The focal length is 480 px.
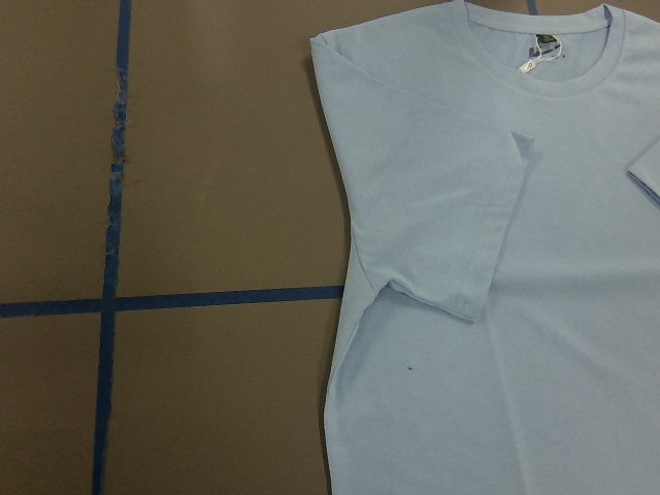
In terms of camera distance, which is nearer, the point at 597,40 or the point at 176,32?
the point at 176,32

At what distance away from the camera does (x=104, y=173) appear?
0.378 m

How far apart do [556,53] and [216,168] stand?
14.02 inches

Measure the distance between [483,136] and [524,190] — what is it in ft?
0.200

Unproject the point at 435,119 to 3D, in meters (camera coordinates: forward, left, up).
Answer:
(0.434, -0.095, 0.119)

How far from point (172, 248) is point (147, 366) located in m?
0.089

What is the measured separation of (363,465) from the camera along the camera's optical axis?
336 mm

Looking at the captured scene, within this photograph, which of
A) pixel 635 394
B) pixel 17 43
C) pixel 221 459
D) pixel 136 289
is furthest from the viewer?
pixel 17 43

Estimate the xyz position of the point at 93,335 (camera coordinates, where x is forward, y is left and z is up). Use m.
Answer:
(0.340, 0.168, -0.061)

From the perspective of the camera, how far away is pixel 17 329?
1.097 ft

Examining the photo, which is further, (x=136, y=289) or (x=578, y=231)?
(x=578, y=231)

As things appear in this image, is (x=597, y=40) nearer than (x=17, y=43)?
No

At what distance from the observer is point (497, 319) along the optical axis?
38.1cm

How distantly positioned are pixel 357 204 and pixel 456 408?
175mm

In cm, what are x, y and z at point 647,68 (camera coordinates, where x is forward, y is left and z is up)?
(48.8, -32.4, 18.6)

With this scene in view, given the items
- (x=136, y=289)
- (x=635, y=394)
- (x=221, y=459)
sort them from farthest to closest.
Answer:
(x=635, y=394)
(x=136, y=289)
(x=221, y=459)

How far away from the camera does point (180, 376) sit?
0.339 metres

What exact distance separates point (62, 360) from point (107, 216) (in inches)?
4.33

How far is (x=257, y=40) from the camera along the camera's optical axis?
0.437 m

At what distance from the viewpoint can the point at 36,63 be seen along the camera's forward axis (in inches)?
15.74

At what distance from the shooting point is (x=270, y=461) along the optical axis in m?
0.330

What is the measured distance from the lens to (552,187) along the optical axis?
0.427m

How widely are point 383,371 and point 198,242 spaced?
0.563 ft
